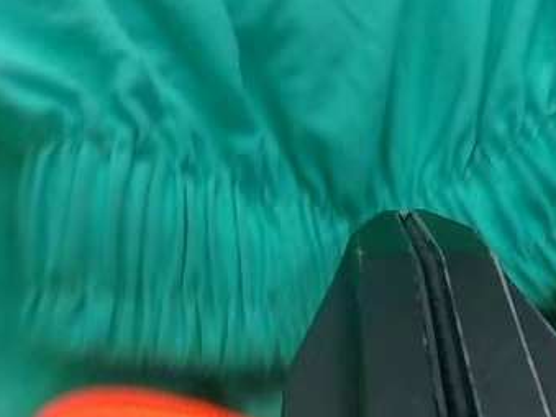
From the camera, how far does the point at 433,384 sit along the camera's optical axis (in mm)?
61

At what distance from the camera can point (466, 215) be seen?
0.329 feet

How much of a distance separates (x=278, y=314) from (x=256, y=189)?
19 mm

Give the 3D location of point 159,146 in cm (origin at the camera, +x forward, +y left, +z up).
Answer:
(9.1, 1.6, 0.9)

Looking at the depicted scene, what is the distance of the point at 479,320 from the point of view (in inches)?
2.59

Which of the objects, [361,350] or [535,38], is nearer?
[361,350]

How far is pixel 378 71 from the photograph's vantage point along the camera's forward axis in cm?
10.6

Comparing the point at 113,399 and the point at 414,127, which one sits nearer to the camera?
the point at 113,399

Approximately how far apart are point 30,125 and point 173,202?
20 mm

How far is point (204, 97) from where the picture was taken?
3.83 inches

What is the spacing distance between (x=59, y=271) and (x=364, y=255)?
0.038 meters

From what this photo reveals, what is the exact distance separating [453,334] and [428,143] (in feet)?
0.161

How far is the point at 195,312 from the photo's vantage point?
87 millimetres

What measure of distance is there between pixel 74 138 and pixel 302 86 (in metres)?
0.036

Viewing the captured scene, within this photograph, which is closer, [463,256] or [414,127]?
[463,256]

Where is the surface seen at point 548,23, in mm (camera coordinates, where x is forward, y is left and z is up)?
(112, -49, 34)

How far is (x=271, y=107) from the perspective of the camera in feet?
0.335

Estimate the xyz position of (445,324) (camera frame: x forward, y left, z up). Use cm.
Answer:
(6.6, -1.7, -1.2)

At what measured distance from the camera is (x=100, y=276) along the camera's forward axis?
84mm

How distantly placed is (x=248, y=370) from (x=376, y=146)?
42mm

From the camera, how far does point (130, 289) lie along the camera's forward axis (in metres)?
0.085
